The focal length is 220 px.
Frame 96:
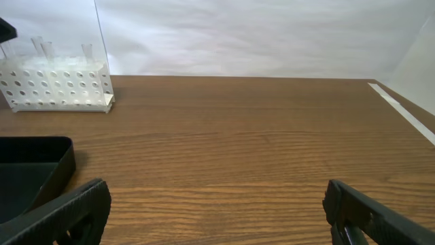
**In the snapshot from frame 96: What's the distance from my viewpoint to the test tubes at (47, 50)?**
438 mm

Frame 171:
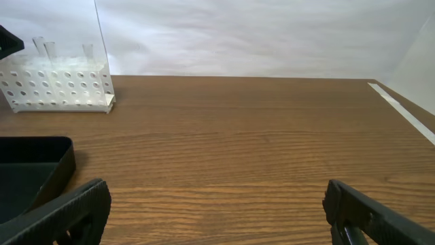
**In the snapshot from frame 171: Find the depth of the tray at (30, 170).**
307 mm

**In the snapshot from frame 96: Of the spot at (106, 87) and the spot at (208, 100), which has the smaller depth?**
the spot at (106, 87)

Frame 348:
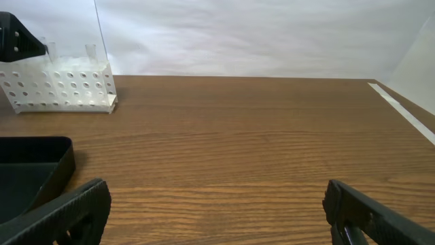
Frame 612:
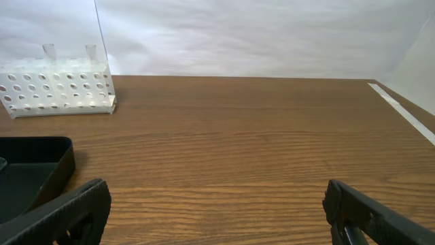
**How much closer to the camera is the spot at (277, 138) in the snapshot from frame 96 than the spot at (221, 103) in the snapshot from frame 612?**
96 mm

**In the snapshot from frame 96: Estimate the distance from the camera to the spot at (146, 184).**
303 mm

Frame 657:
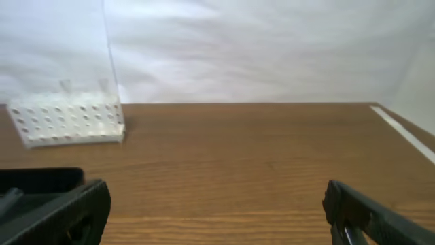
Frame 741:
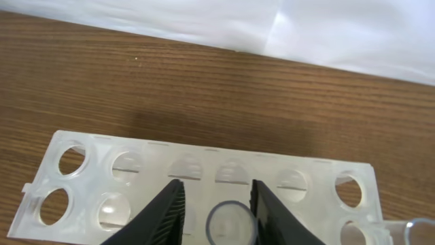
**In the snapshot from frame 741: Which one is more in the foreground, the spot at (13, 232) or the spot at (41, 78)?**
the spot at (13, 232)

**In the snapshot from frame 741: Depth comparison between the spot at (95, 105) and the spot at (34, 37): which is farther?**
the spot at (34, 37)

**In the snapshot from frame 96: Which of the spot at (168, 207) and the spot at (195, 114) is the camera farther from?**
the spot at (195, 114)

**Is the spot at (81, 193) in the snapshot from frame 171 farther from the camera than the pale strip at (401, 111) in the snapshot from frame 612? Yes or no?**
no

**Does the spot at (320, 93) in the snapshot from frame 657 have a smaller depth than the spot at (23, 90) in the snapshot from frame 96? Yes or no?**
no

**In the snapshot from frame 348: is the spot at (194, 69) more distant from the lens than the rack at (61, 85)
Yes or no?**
yes

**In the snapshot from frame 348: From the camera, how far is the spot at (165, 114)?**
449 mm

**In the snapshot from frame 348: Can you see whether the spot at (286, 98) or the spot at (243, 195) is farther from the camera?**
the spot at (286, 98)

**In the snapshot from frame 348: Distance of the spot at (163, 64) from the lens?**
591 mm

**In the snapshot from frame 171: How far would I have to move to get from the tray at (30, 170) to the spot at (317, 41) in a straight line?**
669 mm

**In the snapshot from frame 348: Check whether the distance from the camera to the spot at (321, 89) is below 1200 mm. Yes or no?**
yes

